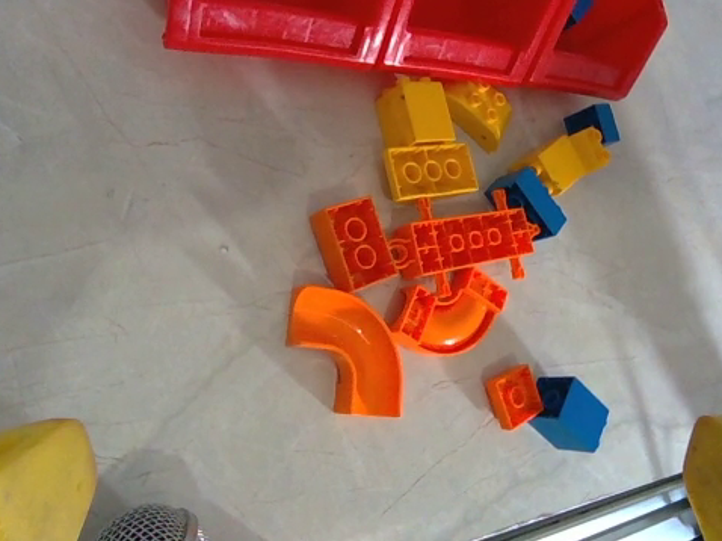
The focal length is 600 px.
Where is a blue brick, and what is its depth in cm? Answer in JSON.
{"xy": [574, 419], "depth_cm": 37.2}
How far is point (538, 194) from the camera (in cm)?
39.8
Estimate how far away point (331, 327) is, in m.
0.317
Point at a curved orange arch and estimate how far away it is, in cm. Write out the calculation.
Pixel: (336, 322)
Opposite edges: (304, 287), (394, 416)
Size in the image = √((394 - 304)² + (416 - 287)²) = 157 px
Physical size ≈ 8.6 cm
Depth = focal length · physical size / size in the image = 600 · 8.6 / 157 = 32.9 cm
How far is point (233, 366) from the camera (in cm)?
29.6
